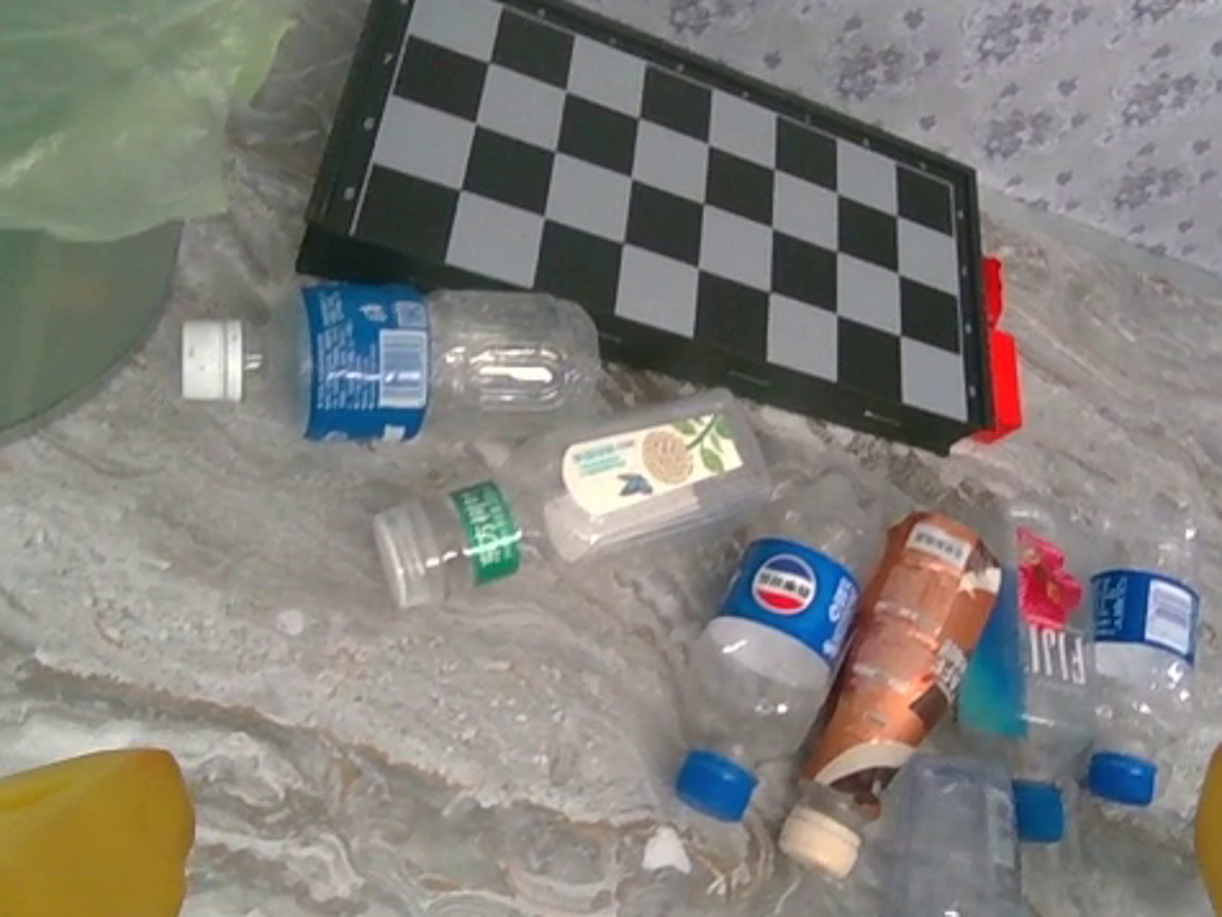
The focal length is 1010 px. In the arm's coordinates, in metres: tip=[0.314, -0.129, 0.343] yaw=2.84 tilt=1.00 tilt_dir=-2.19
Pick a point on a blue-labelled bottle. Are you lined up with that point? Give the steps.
Blue-labelled bottle: pixel (358, 360)
Spot straight below the gripper: (291, 909)
Gap right in the picture ≈ -0.014 m, after correcting for the viewing angle (in raw pixels, the point is right of the landing spot)
Gap up in the picture ≈ 0.185 m
Picture right, in the arm's axes = (cos(yaw), sin(yaw)) = (cos(2.84), sin(2.84)) = (-0.955, 0.297)
Picture up, in the arm's axes = (-sin(yaw), cos(yaw)) = (-0.297, -0.955)
Move = gap right × picture right + gap up × picture up = -0.014 × (-0.955, 0.297) + 0.185 × (-0.297, -0.955) = (-0.042, -0.181) m
New position = tip + move = (0.314, -0.129) + (-0.042, -0.181) = (0.272, -0.310) m
Length of the move = √((-0.042)² + (-0.181)²) = 0.186 m
Lined up (within 0.02 m)? 0.186 ≥ 0.02, so no
